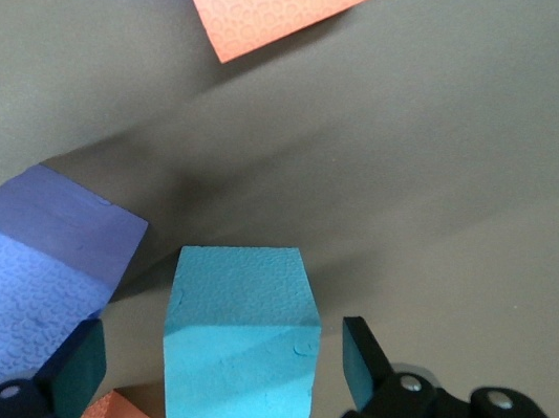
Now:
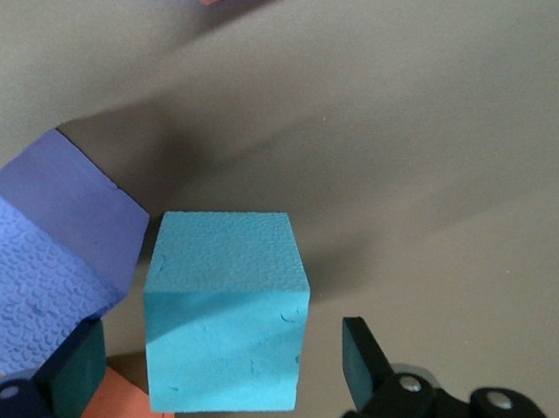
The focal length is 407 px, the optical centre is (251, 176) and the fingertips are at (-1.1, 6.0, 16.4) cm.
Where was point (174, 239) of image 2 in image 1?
[191, 273]
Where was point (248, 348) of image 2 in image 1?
[262, 381]
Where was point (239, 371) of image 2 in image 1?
[254, 403]
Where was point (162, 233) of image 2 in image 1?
[180, 267]
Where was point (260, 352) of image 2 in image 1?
[274, 385]
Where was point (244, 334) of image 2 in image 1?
[259, 368]
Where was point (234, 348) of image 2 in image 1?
[249, 381]
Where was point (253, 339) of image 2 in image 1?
[267, 373]
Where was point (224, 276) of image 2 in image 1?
[240, 310]
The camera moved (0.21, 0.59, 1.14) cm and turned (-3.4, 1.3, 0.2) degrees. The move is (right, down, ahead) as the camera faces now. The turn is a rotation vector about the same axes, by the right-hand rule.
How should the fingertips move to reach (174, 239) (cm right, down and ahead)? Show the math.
Same point in image 1: (191, 273)
Lens distortion: small
Corrected for the turn = (191, 273) rotated by (3.4, -1.3, -0.2) degrees = (183, 248)
Shift in x = 183 - 174 = 9 px, too small to triangulate
Depth ≈ 16.9 cm
Right of the camera = (x - centre x) * depth / focal length = (174 - 251) * 16.9 / 407 = -3.2 cm
Down from the camera = (y - centre y) * depth / focal length = (239 - 176) * 16.9 / 407 = 2.6 cm
Offset = (right, down, depth) - fingertips = (-3.2, 2.6, 16.9) - (-1.1, 6.0, 16.4) = (-2.1, -3.4, 0.5) cm
Would the fingertips close on that exact spot? no
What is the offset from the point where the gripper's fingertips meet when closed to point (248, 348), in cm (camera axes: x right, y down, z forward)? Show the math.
Same point in image 1: (262, 381)
Lens distortion: small
Corrected for the turn = (262, 381) rotated by (3.4, -1.3, -0.2) degrees = (253, 351)
Shift in x = 253 - 248 = 5 px, too small to triangulate
Depth ≈ 14.9 cm
Right of the camera = (x - centre x) * depth / focal length = (248 - 251) * 14.9 / 407 = -0.1 cm
Down from the camera = (y - centre y) * depth / focal length = (348 - 176) * 14.9 / 407 = 6.3 cm
Offset = (right, down, depth) - fingertips = (-0.1, 6.3, 14.9) - (-1.1, 6.0, 16.4) = (1.0, 0.3, -1.5) cm
Would the fingertips close on that exact spot? yes
